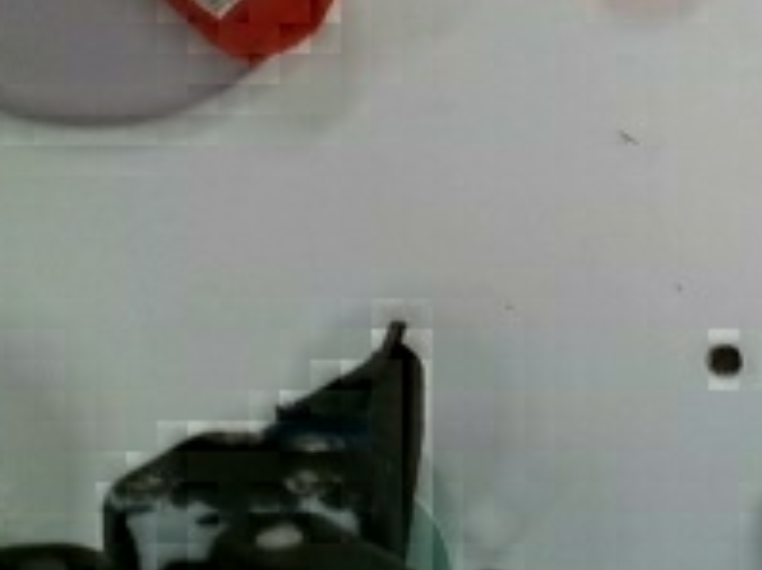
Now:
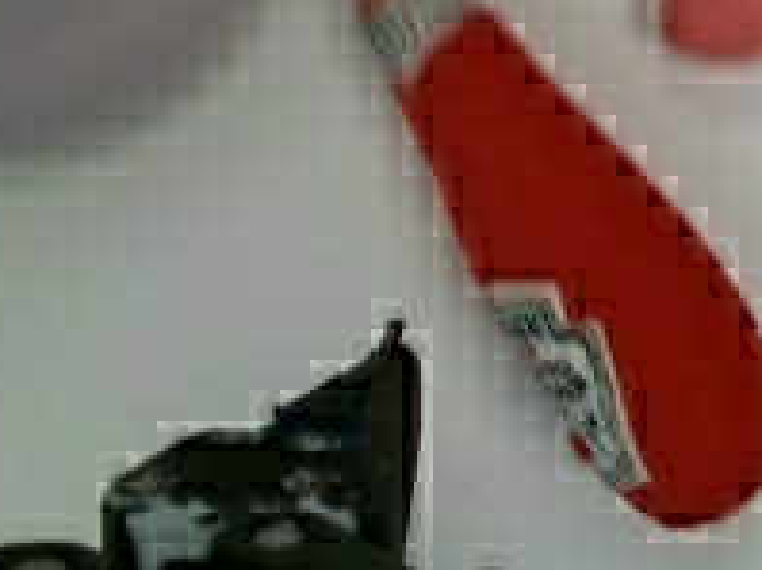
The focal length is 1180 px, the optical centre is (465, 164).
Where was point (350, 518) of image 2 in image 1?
on the gripper
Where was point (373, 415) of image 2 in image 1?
on the gripper
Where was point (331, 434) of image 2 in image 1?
on the gripper
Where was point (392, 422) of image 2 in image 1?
on the gripper
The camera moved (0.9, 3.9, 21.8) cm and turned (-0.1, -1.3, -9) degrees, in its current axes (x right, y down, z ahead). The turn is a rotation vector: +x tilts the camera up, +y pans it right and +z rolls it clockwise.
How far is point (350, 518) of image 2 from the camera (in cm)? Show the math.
In image 1: it moves with the camera, so can't triangulate
Depth by eye ≈ 10.8 cm
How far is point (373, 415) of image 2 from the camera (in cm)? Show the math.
In image 1: it moves with the camera, so can't triangulate
Depth by eye ≈ 12.9 cm
